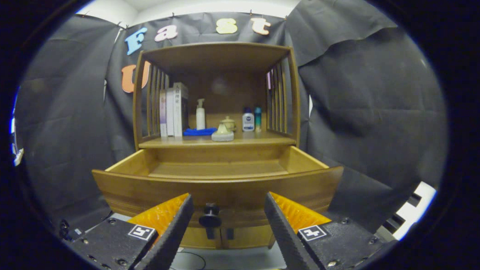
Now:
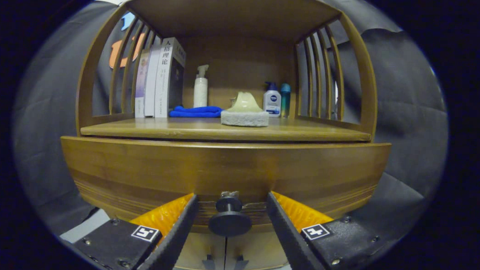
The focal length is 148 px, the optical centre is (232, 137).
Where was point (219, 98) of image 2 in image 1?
[213, 120]
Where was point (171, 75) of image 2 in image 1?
[182, 109]
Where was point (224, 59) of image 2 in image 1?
[214, 90]
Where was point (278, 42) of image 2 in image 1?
[255, 71]
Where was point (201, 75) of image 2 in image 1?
[200, 105]
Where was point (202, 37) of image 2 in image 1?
[197, 72]
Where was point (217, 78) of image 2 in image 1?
[211, 105]
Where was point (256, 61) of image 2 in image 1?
[239, 89]
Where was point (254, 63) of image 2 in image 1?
[237, 91]
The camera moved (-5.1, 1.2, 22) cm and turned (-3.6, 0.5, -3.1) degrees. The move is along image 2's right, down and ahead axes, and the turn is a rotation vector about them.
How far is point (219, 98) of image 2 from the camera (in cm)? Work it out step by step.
Match in image 1: (213, 120)
Lens distortion: too large to triangulate
Depth ≈ 54.0 cm
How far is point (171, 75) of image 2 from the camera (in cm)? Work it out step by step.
Match in image 1: (182, 109)
Lens distortion: too large to triangulate
Depth ≈ 38.2 cm
